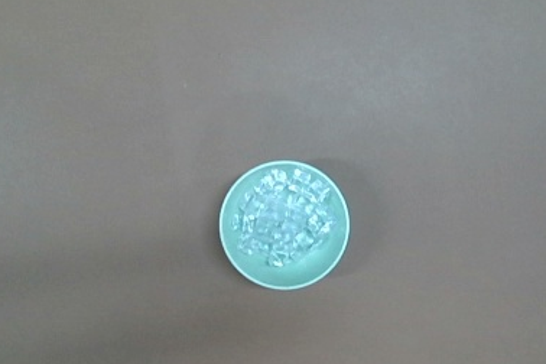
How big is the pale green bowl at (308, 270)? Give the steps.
Actual size ≈ 13.8 cm
Opposite edges: (284, 161), (284, 289)
Size in the image = 289 - 161 = 128 px
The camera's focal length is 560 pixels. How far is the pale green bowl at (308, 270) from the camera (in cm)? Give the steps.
Depth = focal length · actual size / size in the image = 560 · 13.8 / 128 = 60.4 cm
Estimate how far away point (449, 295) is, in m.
0.65
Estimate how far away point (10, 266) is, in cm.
63.2
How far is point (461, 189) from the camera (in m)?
0.63
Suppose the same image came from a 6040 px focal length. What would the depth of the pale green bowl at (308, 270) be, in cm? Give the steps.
Depth = focal length · actual size / size in the image = 6040 · 13.8 / 128 = 651.2 cm
